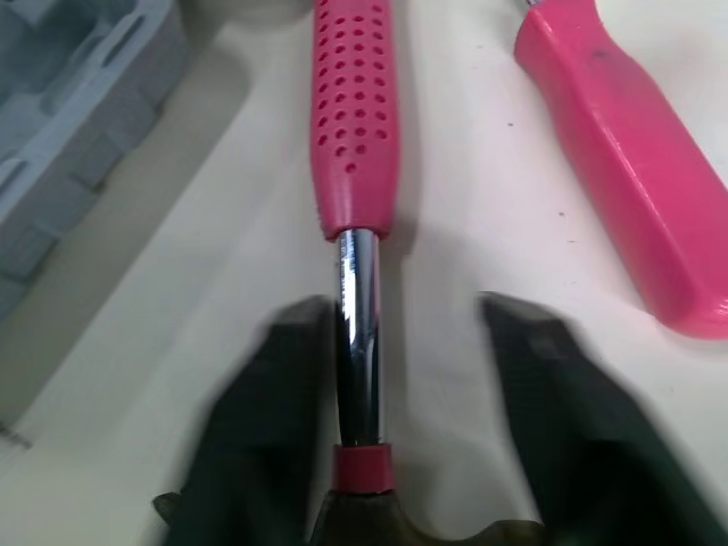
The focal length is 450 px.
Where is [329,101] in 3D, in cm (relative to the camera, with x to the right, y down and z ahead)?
(-0.8, -3.7, 9.6)

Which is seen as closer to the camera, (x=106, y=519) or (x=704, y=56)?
(x=106, y=519)

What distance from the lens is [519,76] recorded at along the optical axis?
0.394 ft

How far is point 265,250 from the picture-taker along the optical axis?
0.102 m

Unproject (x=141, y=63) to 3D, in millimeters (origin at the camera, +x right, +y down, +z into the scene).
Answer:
(-49, -46, 98)

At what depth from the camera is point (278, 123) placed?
0.112m

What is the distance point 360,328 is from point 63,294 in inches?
2.64

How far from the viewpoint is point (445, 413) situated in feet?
0.302

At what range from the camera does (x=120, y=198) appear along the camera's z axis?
10.4cm

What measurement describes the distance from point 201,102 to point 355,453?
91mm

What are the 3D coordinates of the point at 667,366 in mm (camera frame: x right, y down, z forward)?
(66, 20, 96)

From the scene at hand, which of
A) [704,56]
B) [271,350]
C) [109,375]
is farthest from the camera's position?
[704,56]

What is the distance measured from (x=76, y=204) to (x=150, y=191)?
1.6cm

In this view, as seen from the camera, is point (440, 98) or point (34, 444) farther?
point (440, 98)

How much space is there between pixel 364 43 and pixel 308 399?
7.9cm

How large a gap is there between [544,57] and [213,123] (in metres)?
0.084

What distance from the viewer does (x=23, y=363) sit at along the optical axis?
0.093 metres

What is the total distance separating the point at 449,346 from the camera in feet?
0.317

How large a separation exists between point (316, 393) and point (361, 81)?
6.7 centimetres

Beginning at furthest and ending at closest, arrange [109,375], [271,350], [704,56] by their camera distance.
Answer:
[704,56] → [109,375] → [271,350]

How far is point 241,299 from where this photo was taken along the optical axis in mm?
99

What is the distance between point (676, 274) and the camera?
8.9 centimetres
